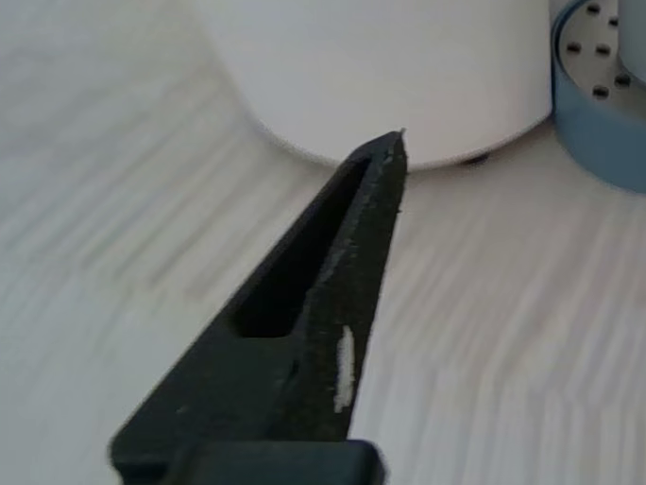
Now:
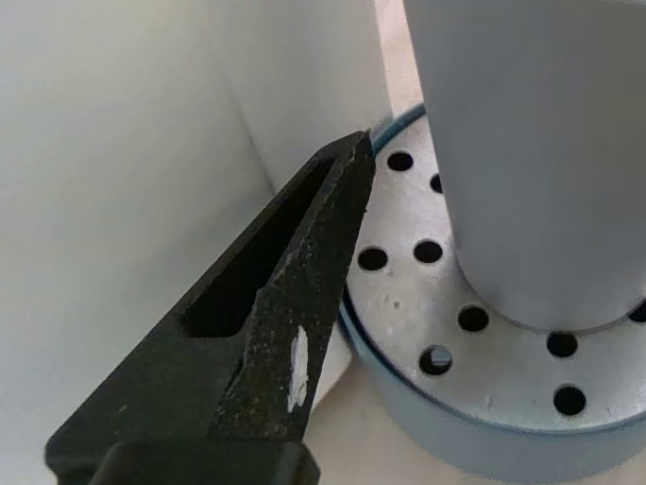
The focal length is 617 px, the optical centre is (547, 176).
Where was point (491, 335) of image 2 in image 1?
[631, 89]
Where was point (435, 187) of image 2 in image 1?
[611, 24]
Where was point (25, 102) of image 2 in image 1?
out of view
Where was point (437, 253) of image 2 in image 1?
[608, 51]
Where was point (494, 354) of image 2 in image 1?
[631, 95]
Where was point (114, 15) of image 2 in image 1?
out of view
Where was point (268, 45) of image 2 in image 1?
out of view
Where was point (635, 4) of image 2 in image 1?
out of view
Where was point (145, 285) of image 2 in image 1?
out of view
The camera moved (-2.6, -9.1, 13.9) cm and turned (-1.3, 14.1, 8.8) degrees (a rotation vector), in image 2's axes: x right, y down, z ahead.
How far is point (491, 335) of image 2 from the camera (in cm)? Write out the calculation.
In image 1: (631, 89)
Lens distortion: small
With the camera's turn undone = (631, 89) rotated by (1.3, -14.1, -8.8) degrees = (464, 75)
Disparity in y = 75 − 335 = -260 px
Pixels from centre = 75 − 176 = -101 px
Depth = (focal length × move down − pixels from centre × move ahead) / disparity = (617 × (-9.1) − (-101) × 13.9) / (-260) = (-5614.7 − (-1403.9)) / (-260) = -4210.8 / (-260) = 16.2 cm
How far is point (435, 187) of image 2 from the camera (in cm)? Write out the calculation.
In image 1: (611, 24)
Lens distortion: small
With the camera's turn undone = (611, 24) rotated by (1.3, -14.1, -8.8) degrees = (433, 11)
Disparity in y = 11 − 187 = -176 px
Pixels from centre = 11 − 176 = -165 px
Depth = (focal length × move down − pixels from centre × move ahead) / disparity = (617 × (-9.1) − (-165) × 13.9) / (-176) = (-5614.7 − (-2293.5)) / (-176) = -3321.2 / (-176) = 18.9 cm
